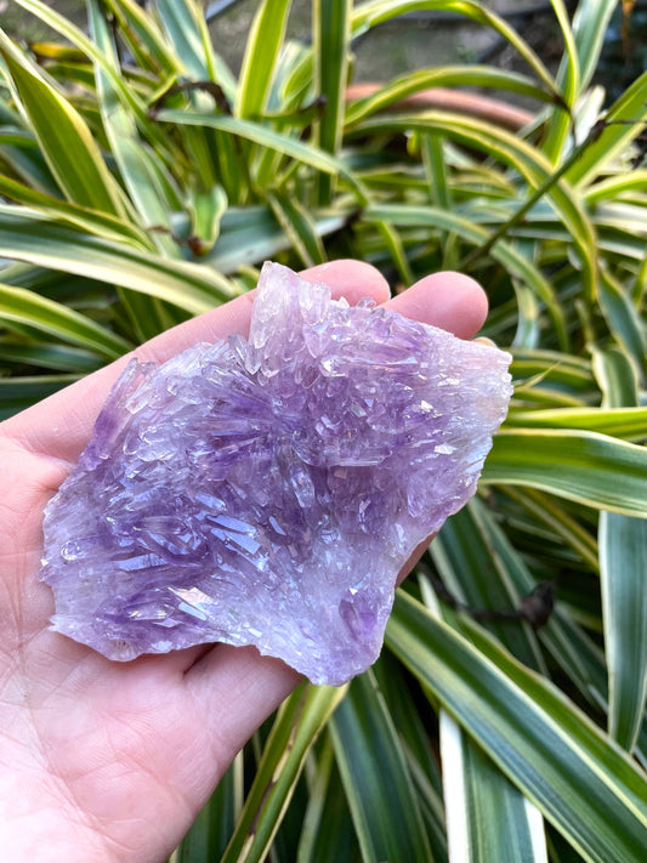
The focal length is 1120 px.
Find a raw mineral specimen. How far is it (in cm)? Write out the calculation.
Location: (271, 482)
Edge pixels: (52, 620), (500, 351)
Apparent size = sqrt((500 - 52)**2 + (620 - 351)**2) = 523 px
Actual size ~ 10.5 cm
Depth = focal length * actual size / apparent size = 1120 * 10.5 / 523 = 22.5 cm
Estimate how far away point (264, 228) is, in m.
0.30
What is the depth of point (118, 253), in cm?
26.1
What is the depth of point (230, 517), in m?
0.23
